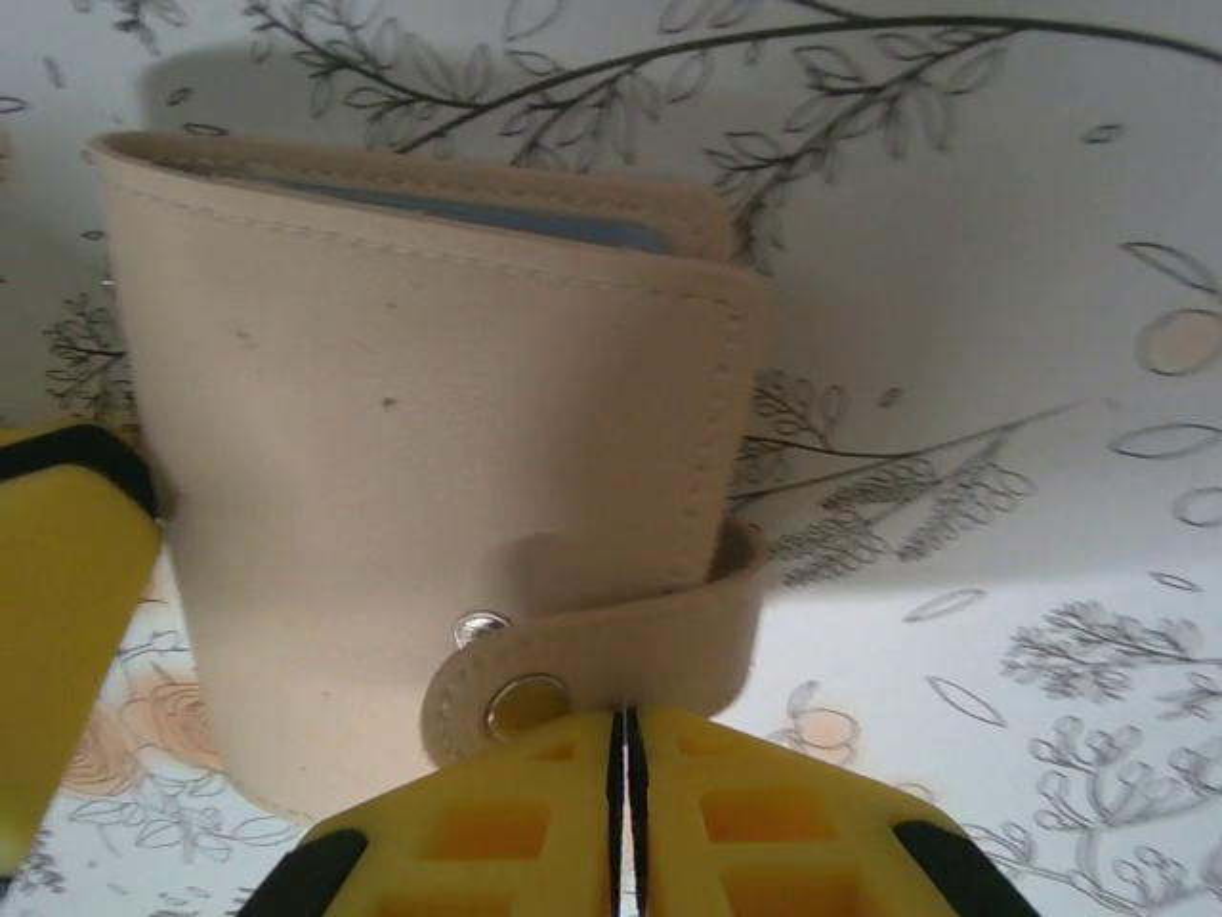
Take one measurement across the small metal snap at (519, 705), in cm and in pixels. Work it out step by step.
True size ≈ 1.0 cm
Edge pixels: (485, 722), (563, 685)
Apparent size = sqrt((563 - 485)^2 + (722 - 685)^2) = 86 px
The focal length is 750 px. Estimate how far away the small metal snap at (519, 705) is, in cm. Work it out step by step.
Depth = focal length * true size / apparent size = 750 * 1.0 / 86 = 8.7 cm
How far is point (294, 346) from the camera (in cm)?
8.0
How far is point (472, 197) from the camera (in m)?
0.084
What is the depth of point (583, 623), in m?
0.085
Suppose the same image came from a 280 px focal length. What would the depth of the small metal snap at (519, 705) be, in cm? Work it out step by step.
Depth = focal length * true size / apparent size = 280 * 1.0 / 86 = 3.3 cm
